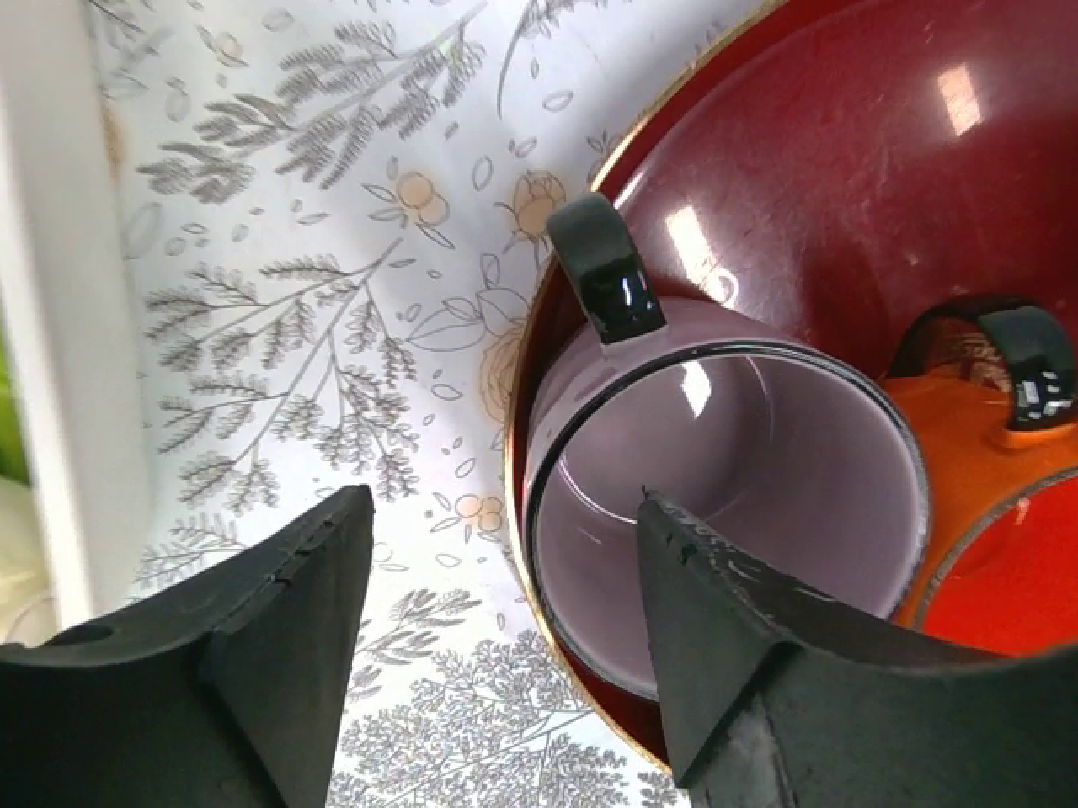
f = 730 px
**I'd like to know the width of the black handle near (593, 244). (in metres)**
0.016

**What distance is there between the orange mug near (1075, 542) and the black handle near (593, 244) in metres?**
0.177

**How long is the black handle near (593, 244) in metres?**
0.033

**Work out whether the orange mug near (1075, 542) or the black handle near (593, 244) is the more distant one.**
orange mug

